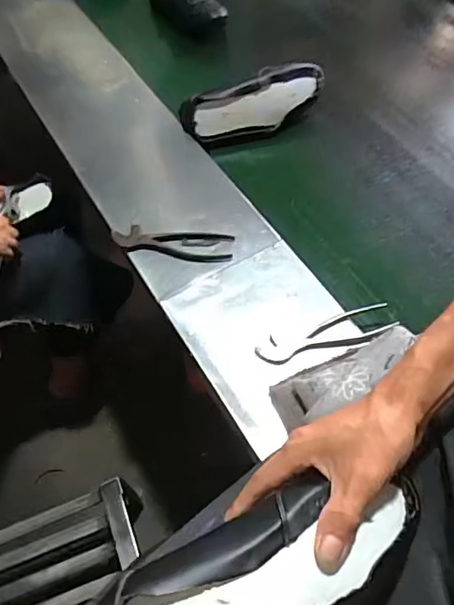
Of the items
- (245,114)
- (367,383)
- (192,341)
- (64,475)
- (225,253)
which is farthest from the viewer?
(64,475)

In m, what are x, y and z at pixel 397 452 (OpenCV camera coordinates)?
(0.122, 0.110, 0.353)

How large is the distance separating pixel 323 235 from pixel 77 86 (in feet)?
1.918

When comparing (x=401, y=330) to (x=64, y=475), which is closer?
(x=401, y=330)

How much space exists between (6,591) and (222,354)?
69.9 centimetres

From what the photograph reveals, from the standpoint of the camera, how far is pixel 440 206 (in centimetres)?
87.8

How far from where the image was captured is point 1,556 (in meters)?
0.951

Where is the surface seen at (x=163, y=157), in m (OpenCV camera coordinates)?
(-0.124, -0.273, 0.973)

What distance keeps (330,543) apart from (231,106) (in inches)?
31.52

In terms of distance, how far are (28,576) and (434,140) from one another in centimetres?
116.7

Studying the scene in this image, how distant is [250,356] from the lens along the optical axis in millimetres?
686

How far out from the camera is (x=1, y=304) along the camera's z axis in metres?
0.968

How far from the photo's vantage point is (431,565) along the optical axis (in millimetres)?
407

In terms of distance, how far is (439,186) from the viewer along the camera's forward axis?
35.85 inches

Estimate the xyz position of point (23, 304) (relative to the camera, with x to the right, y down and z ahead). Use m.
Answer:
(-0.420, 0.008, 1.000)

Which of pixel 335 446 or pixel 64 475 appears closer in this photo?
pixel 335 446

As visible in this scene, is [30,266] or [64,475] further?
[64,475]

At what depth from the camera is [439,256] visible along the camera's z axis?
31.88 inches

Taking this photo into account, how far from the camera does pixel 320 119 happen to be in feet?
3.405

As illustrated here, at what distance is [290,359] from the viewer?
0.685 m

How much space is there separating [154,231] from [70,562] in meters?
0.687

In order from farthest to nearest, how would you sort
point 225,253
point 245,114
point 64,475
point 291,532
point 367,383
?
point 64,475
point 245,114
point 225,253
point 367,383
point 291,532

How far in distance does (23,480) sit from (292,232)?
1.076 metres
